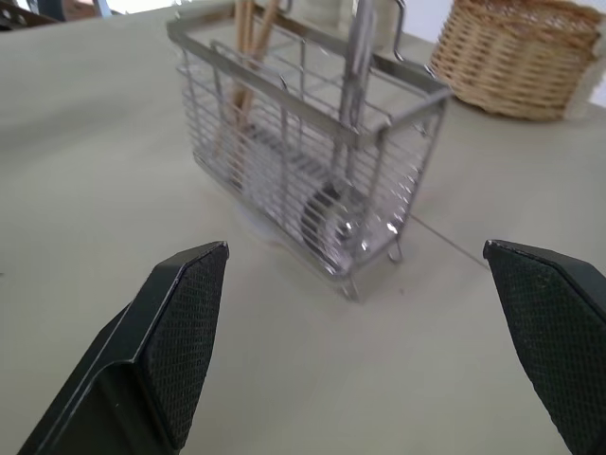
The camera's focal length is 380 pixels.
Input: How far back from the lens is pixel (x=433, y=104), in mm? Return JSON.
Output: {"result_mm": 214}
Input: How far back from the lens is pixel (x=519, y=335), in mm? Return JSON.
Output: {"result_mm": 86}
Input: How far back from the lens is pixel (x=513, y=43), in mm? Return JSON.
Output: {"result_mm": 432}
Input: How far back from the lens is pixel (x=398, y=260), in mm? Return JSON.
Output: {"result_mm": 294}
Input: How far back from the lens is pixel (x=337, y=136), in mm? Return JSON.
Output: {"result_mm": 189}
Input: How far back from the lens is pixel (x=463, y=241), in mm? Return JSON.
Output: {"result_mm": 312}
